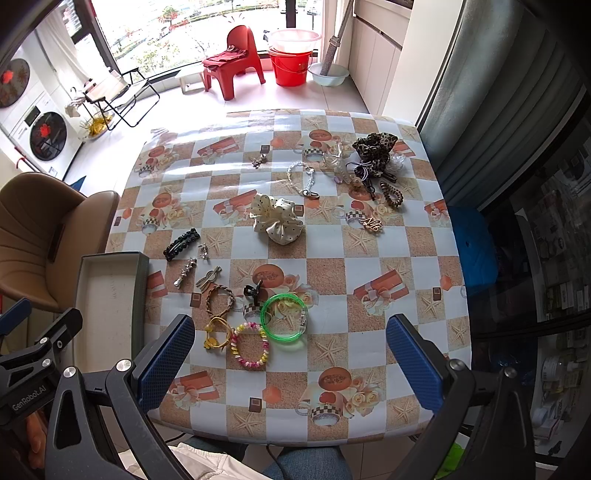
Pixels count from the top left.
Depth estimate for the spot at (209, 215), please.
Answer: It's roughly 16.7 in from the lens.
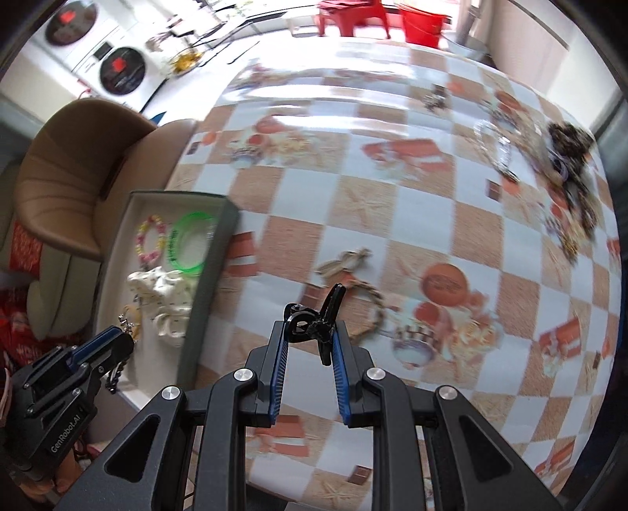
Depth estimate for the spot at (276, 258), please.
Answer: It's roughly 10.0 in from the lens.
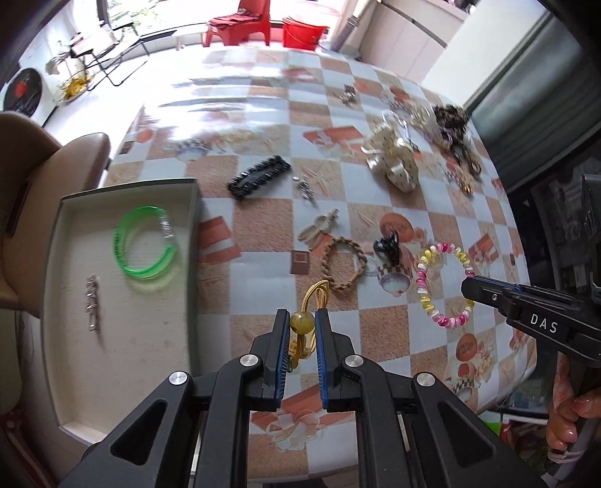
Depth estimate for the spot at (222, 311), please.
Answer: It's roughly 8.3 in from the lens.
